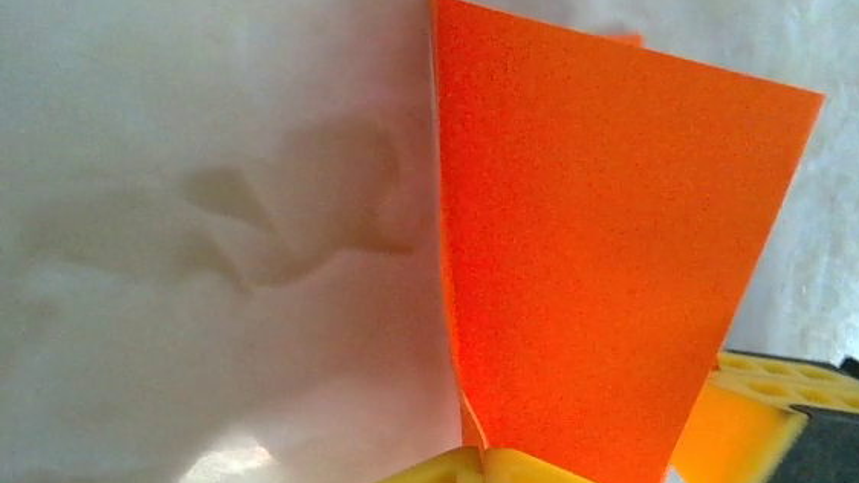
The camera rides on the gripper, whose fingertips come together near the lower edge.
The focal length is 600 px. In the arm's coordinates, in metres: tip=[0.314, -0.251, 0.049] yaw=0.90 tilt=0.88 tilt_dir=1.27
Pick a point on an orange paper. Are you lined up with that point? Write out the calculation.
Orange paper: pixel (616, 175)
Going straight down, the gripper lands at: (353, 417)
Offset right in the picture: about 0.037 m
Offset up in the picture: about 0.046 m
Picture right, in the arm's axes = (cos(yaw), sin(yaw)) = (cos(0.90), sin(0.90)) = (0.622, 0.783)
Picture up, in the arm's axes = (-sin(yaw), cos(yaw)) = (-0.783, 0.622)
Move = offset right * picture right + offset up * picture up = 0.037 * (0.622, 0.783) + 0.046 * (-0.783, 0.622) = (-0.013, 0.058) m
Target = tip + move = (0.314, -0.251) + (-0.013, 0.058) = (0.301, -0.193) m
Length of the move = sqrt((-0.013)^2 + 0.058^2) = 0.059 m
Lined up (within 0.02 m)? 0.059 >= 0.02, so no
